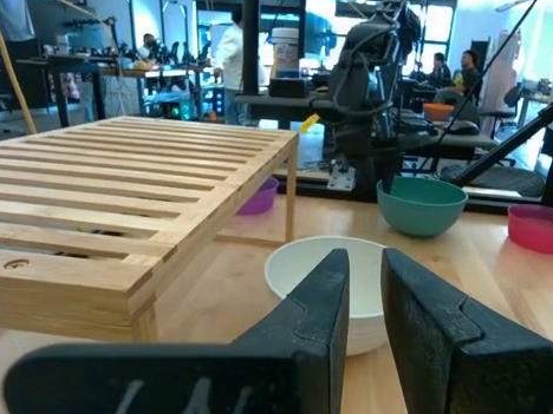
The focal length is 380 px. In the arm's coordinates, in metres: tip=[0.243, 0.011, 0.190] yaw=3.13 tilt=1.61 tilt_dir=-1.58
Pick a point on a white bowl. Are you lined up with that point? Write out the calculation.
White bowl: at (297, 258)
Going straight down, the gripper lands at: (357, 372)
Error right in the picture ~ -0.042 m
Error up in the picture ~ 0.278 m
Picture right, in the arm's axes = (cos(yaw), sin(yaw)) = (cos(3.13), sin(3.13)) = (-1.000, 0.012)
Picture up, in the arm's axes = (-sin(yaw), cos(yaw)) = (-0.012, -1.000)
Move = error right * picture right + error up * picture up = -0.042 * (-1.000, 0.012) + 0.278 * (-0.012, -1.000) = (0.039, -0.279) m
New position = tip + move = (0.243, 0.011) + (0.039, -0.279) = (0.282, -0.268) m
Length of the move = sqrt(0.039**2 + (-0.279)**2) = 0.282 m
Lined up (within 0.02 m)? 0.282 >= 0.02, so no
